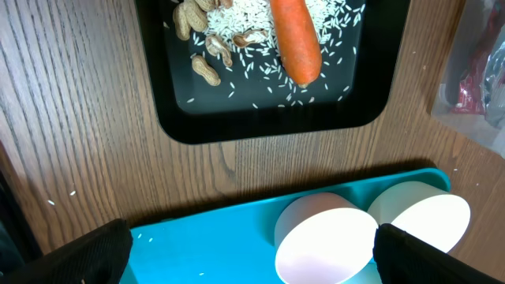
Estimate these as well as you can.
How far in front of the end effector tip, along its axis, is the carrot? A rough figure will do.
13 cm
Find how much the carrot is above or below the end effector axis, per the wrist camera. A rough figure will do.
Up: 6 cm
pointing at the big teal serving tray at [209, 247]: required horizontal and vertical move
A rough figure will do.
Left: 5 cm and down: 17 cm
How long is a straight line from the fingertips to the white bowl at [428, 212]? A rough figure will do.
27 cm
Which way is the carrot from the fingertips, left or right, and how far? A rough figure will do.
Right: 3 cm
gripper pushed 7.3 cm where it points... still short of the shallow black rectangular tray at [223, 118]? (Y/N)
Y
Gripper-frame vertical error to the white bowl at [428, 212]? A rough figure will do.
Down: 12 cm
